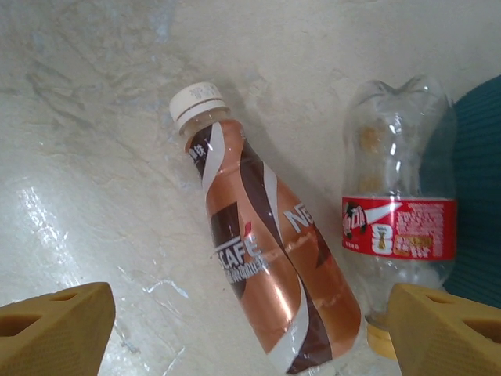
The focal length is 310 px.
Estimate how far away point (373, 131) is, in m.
0.18
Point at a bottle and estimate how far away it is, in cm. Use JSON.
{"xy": [284, 276], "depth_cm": 15.1}
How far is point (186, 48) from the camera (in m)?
0.20
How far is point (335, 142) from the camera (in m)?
0.21
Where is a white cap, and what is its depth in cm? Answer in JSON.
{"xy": [200, 97], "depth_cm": 17.1}
